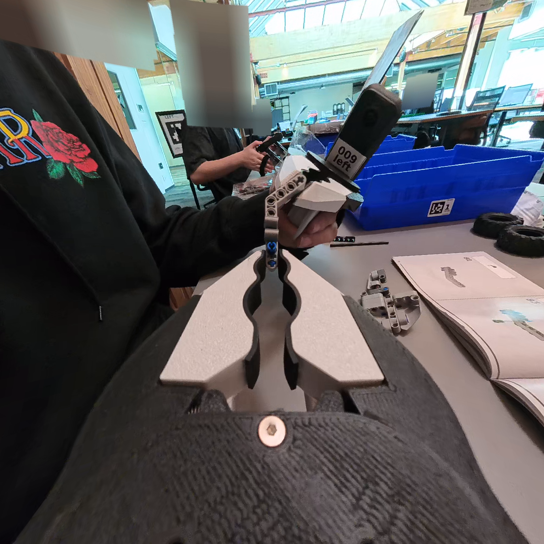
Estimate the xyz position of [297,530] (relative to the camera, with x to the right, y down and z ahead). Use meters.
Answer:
(0.004, 0.043, 0.038)

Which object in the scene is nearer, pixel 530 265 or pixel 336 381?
pixel 336 381

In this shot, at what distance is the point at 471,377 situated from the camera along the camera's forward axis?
18.4 cm

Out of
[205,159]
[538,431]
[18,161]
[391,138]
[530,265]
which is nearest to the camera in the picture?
[538,431]

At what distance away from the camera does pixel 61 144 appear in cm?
23.0

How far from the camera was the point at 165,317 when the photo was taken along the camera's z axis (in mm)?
313

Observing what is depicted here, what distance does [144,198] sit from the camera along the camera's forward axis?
332 millimetres

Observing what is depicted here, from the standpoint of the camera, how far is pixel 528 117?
152.8cm

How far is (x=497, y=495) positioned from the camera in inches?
5.02

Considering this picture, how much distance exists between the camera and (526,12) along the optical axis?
13.274 ft

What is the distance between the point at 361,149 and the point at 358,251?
16.7cm

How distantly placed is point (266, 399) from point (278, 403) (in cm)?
1.0

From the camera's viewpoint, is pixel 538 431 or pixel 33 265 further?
pixel 33 265

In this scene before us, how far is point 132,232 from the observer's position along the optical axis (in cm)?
28.4

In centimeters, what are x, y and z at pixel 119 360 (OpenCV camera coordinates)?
(-15.8, 9.2, 23.6)

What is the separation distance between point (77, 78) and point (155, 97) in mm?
5204
